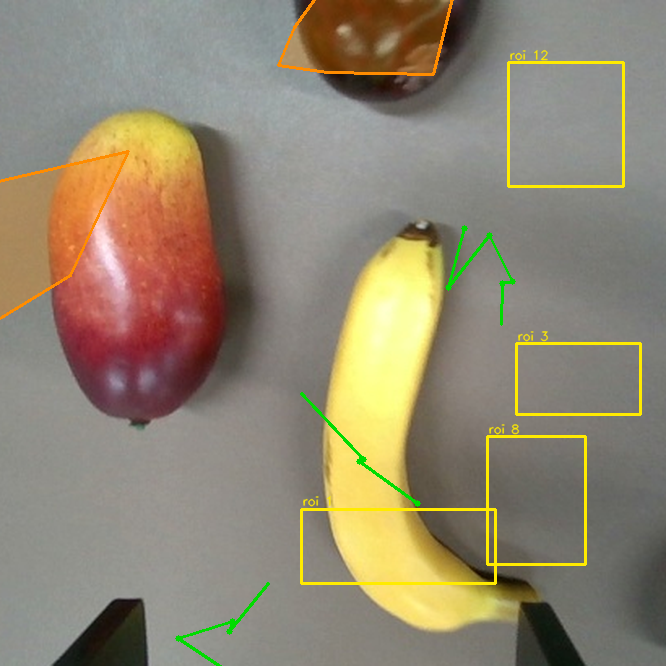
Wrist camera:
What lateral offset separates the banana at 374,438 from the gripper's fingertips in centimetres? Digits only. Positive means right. +1.2
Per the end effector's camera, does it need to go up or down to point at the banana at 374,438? up
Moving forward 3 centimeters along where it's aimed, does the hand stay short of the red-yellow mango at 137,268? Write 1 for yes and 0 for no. 1
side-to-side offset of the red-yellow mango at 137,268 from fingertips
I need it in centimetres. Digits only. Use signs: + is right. -7.5
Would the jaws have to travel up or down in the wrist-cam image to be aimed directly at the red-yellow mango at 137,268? up
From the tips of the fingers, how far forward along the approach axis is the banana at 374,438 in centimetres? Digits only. 9.4
